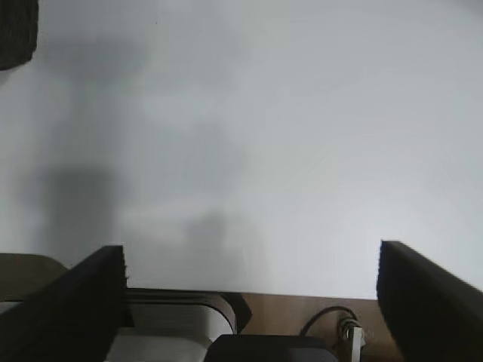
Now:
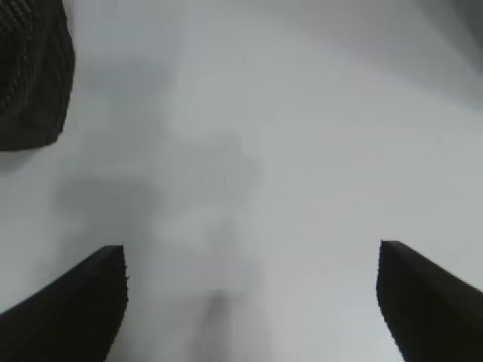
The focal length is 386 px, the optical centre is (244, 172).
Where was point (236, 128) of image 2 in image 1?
[228, 33]
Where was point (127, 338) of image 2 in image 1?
[131, 256]
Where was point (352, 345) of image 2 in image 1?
[339, 259]
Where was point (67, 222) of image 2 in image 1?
[55, 143]
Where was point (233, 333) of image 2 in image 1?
[229, 251]
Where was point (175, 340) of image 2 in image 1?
[176, 257]
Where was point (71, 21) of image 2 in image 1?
out of view
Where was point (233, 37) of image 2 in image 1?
out of view
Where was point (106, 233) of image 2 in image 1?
[97, 155]
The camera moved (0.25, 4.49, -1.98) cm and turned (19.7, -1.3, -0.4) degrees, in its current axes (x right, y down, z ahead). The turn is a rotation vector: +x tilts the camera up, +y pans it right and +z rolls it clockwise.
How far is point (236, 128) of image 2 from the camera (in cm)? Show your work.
Same point in image 1: (228, 33)
Lens distortion: small
Without the rotation = (228, 33) rotated by (-19.7, 1.3, 0.4) degrees = (238, 171)
Parallax in y = 171 − 128 = 43 px
Pixels from centre = 171 − 172 = -1 px
Depth = (focal length × move down − pixels from centre × move ahead) / parallax = (386 × 4.49 − (-1) × (-1.98)) / 43 = (1733.14 − 1.98) / 43 = 1731.16 / 43 = 40.3 cm
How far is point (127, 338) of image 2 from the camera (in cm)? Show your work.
Same point in image 1: (131, 256)
Lens distortion: small
Without the rotation = (131, 256) rotated by (-19.7, 1.3, 0.4) degrees = (123, 411)
Parallax in y = 411 − 338 = 73 px
Pixels from centre = 411 − 172 = 239 px
Depth = (focal length × move down − pixels from centre × move ahead) / parallax = (386 × 4.49 − 239 × (-1.98)) / 73 = (1733.14 − (-473.22)) / 73 = 2206.36 / 73 = 30.2 cm
